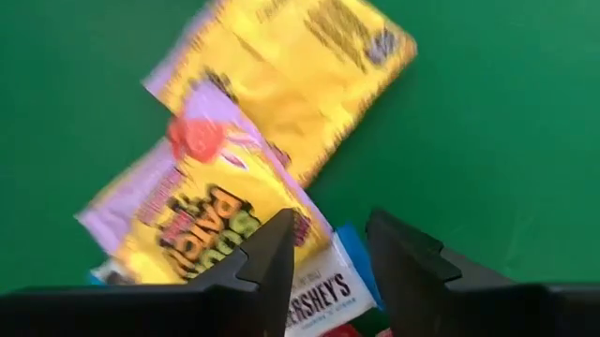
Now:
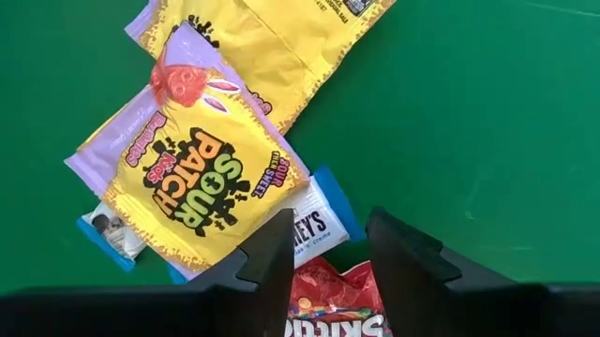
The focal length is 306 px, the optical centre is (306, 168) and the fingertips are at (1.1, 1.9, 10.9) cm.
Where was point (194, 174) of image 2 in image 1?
[210, 234]
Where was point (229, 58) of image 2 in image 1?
[247, 111]
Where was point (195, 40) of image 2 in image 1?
[214, 95]
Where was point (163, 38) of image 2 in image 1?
[181, 92]
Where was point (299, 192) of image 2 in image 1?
[321, 252]
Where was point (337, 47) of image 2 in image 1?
[358, 96]
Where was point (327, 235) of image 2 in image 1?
[352, 301]
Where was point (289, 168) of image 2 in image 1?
[310, 225]
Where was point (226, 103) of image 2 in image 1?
[245, 159]
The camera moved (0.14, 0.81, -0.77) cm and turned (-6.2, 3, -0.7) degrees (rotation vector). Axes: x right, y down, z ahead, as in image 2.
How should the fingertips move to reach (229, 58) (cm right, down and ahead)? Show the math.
Match in image 1: (247, 111)
Lens distortion: small
With the camera's turn undone = (247, 111) rotated by (6.2, -3, 0.7) degrees = (229, 74)
Disparity in y = 74 - 58 = 16 px
Pixels from centre = 74 - 168 = -94 px
Depth = (focal length · move down - pixels from centre · move ahead) / disparity = (306 · 0.81 - (-94) · (-0.77)) / 16 = (247.86 - 72.38) / 16 = 175.48 / 16 = 11.0 cm
Right of the camera = (x - centre x) · depth / focal length = (229 - 306) · 11.0 / 306 = -2.8 cm
Down from the camera = (y - centre y) · depth / focal length = (58 - 168) · 11.0 / 306 = -4.0 cm
Offset = (right, down, depth) - fingertips = (-2.8, -4.0, 11.0) - (1.1, 1.9, 10.9) = (-3.9, -5.9, 0.1) cm
Between the fingers? no
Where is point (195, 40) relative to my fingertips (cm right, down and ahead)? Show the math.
Match in image 1: (214, 95)
Lens distortion: small
With the camera's turn undone = (214, 95) rotated by (6.2, -3, 0.7) degrees = (194, 56)
Disparity in y = 56 - 40 = 16 px
Pixels from centre = 56 - 168 = -112 px
Depth = (focal length · move down - pixels from centre · move ahead) / disparity = (306 · 0.81 - (-112) · (-0.77)) / 16 = (247.86 - 86.24) / 16 = 161.62 / 16 = 10.1 cm
Right of the camera = (x - centre x) · depth / focal length = (195 - 306) · 10.1 / 306 = -3.7 cm
Down from the camera = (y - centre y) · depth / focal length = (40 - 168) · 10.1 / 306 = -4.2 cm
Offset = (right, down, depth) - fingertips = (-3.7, -4.2, 10.1) - (1.1, 1.9, 10.9) = (-4.8, -6.1, -0.8) cm
Between the fingers? no
